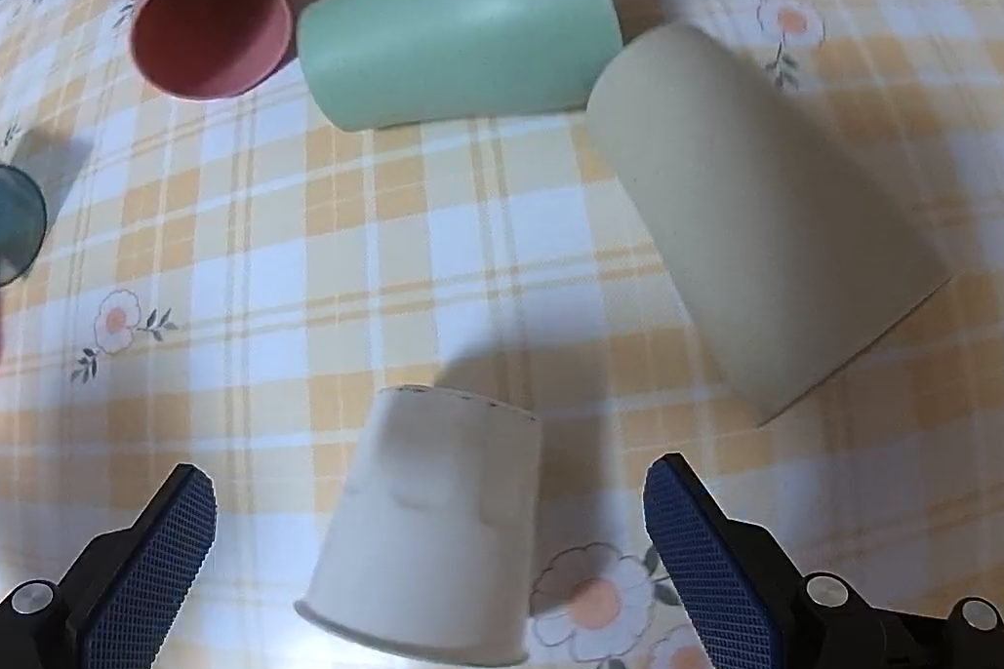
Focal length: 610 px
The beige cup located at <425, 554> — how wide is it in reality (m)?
0.051 m
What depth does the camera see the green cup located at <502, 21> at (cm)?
16.2 cm
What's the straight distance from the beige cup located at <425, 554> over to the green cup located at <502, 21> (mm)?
147 mm
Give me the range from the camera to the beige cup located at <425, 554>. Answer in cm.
13.4 cm
